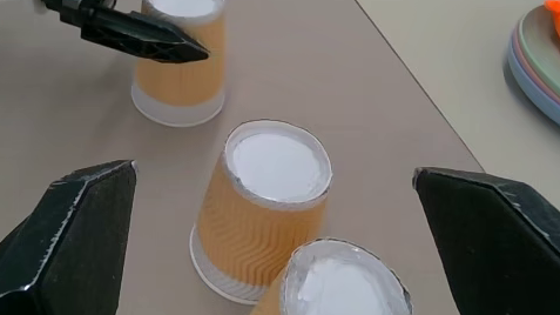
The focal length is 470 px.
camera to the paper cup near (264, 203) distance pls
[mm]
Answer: 217 millimetres
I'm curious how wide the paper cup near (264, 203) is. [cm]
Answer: 6.3 centimetres
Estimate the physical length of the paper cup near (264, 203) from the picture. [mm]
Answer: 100 millimetres
